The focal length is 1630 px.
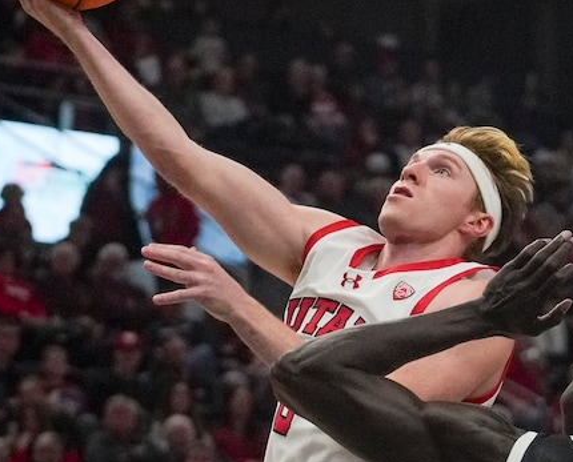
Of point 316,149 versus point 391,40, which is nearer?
point 316,149

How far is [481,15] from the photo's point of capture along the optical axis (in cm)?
2038

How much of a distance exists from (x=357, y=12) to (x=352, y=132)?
16.6ft

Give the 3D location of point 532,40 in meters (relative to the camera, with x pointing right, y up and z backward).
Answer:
(3.09, 2.40, -20.36)

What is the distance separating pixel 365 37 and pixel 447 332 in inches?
639

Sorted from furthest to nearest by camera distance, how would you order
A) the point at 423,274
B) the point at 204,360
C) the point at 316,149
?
the point at 316,149 → the point at 204,360 → the point at 423,274

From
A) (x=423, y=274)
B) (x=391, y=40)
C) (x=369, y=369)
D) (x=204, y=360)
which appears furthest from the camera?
(x=391, y=40)

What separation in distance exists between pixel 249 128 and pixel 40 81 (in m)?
1.78

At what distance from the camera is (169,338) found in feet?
33.6

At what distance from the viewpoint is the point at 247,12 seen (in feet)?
60.3

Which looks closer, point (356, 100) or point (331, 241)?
point (331, 241)

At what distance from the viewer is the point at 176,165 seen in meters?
4.15

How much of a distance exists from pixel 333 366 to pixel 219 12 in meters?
15.1

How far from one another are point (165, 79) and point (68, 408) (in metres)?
4.86

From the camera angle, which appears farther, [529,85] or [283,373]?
[529,85]

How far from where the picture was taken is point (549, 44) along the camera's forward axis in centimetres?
2029

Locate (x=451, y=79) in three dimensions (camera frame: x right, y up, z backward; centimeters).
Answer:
(187, 173, -1841)

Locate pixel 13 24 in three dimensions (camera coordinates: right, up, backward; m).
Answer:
(-2.29, 1.74, -13.68)

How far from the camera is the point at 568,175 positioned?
1520 cm

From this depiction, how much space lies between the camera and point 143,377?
9794 mm

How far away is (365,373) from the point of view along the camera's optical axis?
3.00 m

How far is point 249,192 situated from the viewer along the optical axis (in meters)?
4.17

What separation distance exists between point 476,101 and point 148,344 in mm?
6581
